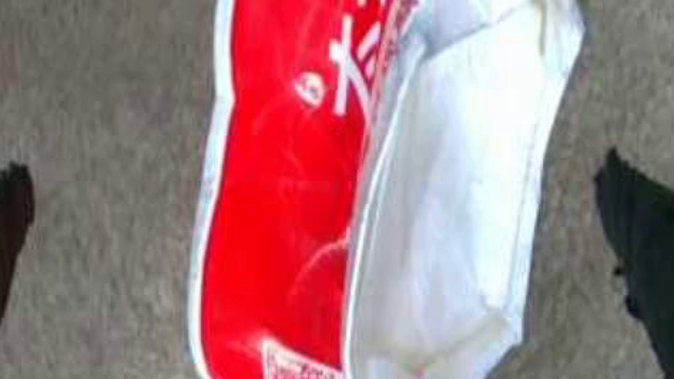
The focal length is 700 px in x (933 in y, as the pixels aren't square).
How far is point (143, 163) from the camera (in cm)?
26.3
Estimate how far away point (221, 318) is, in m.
0.228
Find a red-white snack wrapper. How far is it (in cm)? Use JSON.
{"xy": [401, 26], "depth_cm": 15.0}
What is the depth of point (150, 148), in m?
0.260
